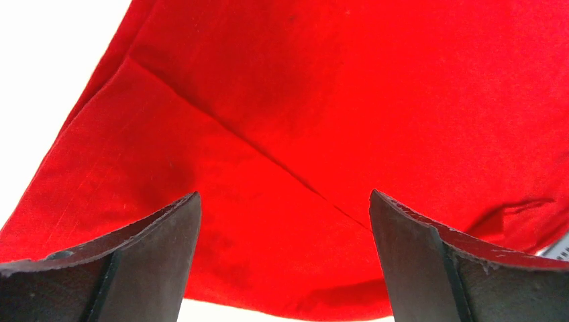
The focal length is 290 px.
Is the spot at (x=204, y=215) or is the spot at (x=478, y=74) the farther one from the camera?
the spot at (x=478, y=74)

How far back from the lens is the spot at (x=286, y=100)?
Looks like 15.7 centimetres.

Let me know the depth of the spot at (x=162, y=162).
The camera is 14.4 centimetres from the spot at (x=162, y=162).

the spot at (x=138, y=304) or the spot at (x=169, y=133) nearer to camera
The spot at (x=138, y=304) is closest.

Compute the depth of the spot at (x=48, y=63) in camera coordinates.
The camera is 10.8 centimetres from the spot at (x=48, y=63).

